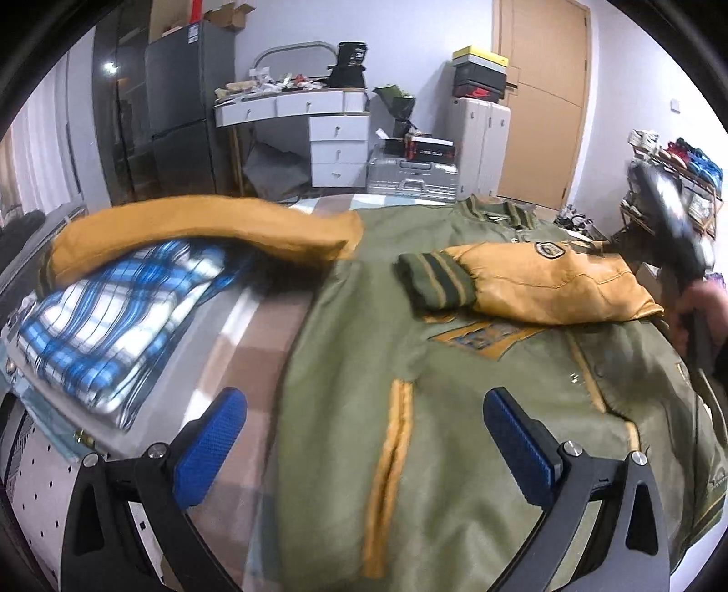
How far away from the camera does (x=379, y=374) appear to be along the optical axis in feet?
0.565

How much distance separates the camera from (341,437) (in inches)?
5.51

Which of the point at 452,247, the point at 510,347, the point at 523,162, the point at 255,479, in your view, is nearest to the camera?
the point at 255,479

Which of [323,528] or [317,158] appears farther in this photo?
[317,158]

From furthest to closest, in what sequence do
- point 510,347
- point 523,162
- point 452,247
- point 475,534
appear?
point 523,162 → point 452,247 → point 510,347 → point 475,534

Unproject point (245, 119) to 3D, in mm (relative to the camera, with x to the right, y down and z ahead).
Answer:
(-670, -1104, 1211)

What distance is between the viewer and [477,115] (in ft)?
3.687

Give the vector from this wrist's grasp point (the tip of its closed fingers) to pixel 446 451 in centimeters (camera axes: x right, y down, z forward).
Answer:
(4.8, 4.4, 1.1)

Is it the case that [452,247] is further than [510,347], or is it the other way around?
[452,247]

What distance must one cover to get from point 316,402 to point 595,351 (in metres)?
0.290

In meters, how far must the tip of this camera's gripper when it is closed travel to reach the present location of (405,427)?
0.047

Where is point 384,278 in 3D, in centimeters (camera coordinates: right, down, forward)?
(2.2, -3.6, 29.2)

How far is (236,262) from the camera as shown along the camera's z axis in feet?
0.740

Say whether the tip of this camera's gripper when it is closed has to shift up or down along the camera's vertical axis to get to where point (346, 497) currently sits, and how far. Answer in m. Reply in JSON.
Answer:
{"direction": "down", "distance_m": 0.058}

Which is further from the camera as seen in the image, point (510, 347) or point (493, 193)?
point (493, 193)

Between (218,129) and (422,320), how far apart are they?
1.800 metres

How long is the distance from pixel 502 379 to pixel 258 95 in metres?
1.715

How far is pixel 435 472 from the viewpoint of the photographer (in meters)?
0.132

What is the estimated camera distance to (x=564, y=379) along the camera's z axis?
0.207 metres

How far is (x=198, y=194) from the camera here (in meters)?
1.498

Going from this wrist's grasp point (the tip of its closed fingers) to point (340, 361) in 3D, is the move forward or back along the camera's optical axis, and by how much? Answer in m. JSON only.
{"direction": "forward", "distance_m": 0.046}

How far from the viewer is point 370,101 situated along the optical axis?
1394mm

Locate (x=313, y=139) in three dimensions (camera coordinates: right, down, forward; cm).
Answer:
(-28.0, -96.4, 132.8)

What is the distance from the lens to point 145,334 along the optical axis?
14.4 centimetres

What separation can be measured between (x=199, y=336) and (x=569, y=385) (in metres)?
0.326

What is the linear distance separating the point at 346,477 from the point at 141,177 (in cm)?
237.9

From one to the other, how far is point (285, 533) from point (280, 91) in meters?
1.743
